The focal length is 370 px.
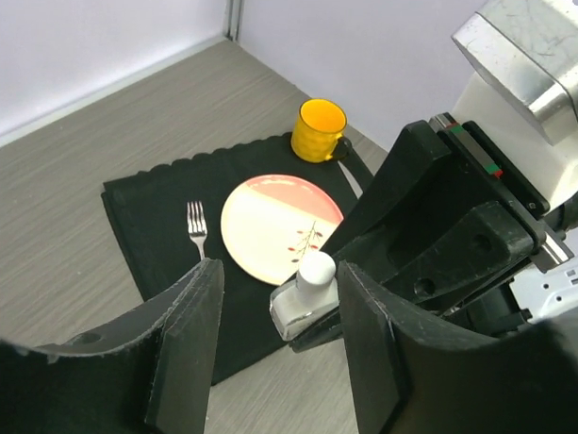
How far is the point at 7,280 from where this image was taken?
48.4 cm

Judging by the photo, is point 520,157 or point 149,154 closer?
point 520,157

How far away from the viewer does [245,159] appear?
0.674 m

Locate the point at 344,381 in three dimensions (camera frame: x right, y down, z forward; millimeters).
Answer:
(77, 228, 507)

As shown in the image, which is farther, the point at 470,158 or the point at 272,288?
the point at 272,288

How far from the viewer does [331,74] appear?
2.646 ft

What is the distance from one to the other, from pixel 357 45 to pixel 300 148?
0.802 feet

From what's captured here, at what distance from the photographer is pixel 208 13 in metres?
0.824

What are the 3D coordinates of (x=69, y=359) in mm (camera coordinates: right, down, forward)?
(-26, 17, 43)

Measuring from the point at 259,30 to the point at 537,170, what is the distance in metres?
0.844

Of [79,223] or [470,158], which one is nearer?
[470,158]

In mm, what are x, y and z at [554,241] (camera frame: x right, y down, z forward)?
(101, 9, 139)

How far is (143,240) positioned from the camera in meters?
0.549

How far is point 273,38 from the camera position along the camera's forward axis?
2.780 ft

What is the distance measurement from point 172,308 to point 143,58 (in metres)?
0.800

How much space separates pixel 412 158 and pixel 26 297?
526 millimetres

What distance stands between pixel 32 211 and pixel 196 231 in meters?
0.242

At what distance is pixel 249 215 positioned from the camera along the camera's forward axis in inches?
23.84

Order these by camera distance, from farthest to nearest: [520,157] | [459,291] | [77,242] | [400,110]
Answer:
[400,110] > [77,242] > [459,291] > [520,157]

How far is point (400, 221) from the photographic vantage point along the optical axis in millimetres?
192

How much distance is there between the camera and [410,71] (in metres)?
0.694

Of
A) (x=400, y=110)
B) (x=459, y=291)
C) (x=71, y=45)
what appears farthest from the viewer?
(x=400, y=110)

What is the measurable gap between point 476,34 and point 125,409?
13.4cm
